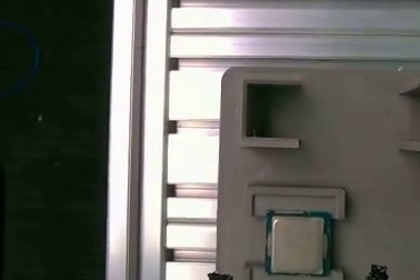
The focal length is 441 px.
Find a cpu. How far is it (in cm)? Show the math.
Location: (299, 244)
Endpoints: (265, 244), (332, 244)
Apparent span = 332 - 265 = 67 px
True span ~ 3.8 cm
Distance = focal length * true span / apparent span = 441 * 3.8 / 67 = 25.0 cm
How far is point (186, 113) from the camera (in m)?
0.278
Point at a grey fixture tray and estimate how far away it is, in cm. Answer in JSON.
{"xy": [419, 210], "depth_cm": 26.4}
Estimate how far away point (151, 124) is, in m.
0.278
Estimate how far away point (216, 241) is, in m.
0.268
